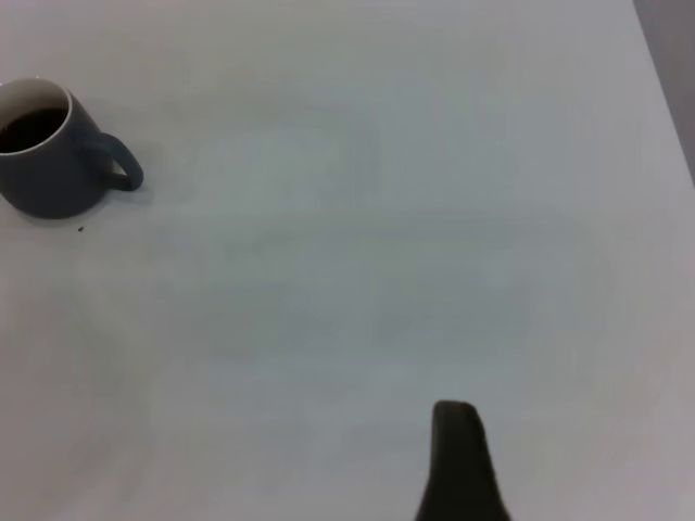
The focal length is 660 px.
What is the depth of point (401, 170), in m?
0.588
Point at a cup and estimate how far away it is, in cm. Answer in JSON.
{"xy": [57, 156], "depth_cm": 51.2}
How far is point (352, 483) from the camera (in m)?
0.453
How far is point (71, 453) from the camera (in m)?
0.467
